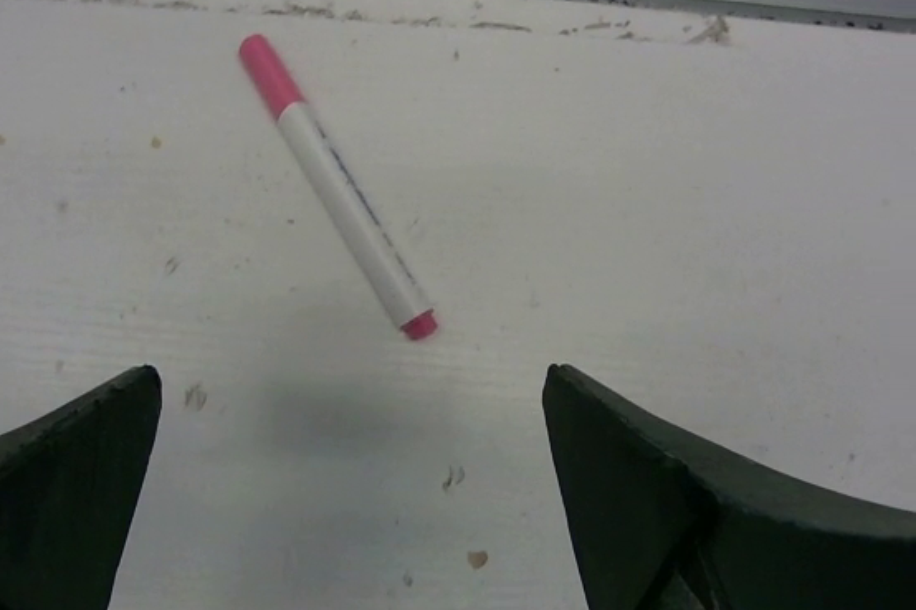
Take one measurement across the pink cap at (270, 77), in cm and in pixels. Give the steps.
Actual size ≈ 2.8 cm
Edges: (248, 39), (287, 104)
Apparent size = √((287 − 248)² + (104 − 39)²) = 76 px
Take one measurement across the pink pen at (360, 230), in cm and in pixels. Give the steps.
Actual size ≈ 12.3 cm
Edges: (245, 40), (425, 336)
Apparent size = √((425 − 245)² + (336 − 40)²) = 346 px
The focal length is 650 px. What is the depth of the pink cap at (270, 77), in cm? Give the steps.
Depth = focal length × actual size / apparent size = 650 × 2.8 / 76 = 23.9 cm
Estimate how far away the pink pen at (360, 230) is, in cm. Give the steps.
Depth = focal length × actual size / apparent size = 650 × 12.3 / 346 = 23.1 cm
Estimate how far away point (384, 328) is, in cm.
22.3
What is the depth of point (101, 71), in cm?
23.2
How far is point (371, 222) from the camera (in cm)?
22.7
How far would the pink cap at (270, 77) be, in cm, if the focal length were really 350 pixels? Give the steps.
Depth = focal length × actual size / apparent size = 350 × 2.8 / 76 = 12.9 cm
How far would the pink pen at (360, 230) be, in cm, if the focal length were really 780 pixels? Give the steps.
Depth = focal length × actual size / apparent size = 780 × 12.3 / 346 = 27.7 cm
